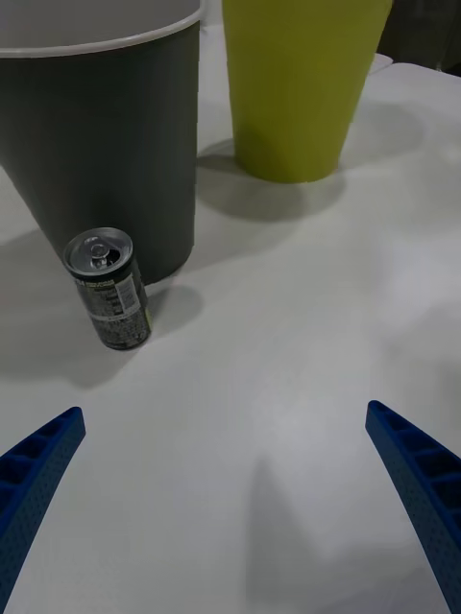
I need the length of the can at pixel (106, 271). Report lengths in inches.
Roughly 4 in
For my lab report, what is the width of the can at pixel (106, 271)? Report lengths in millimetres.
Roughly 49 mm
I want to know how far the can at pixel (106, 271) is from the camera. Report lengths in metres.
Roughly 0.27 m
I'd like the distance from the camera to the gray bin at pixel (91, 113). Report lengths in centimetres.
Roughly 25 cm
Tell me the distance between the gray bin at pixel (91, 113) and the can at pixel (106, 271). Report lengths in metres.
Roughly 0.11 m
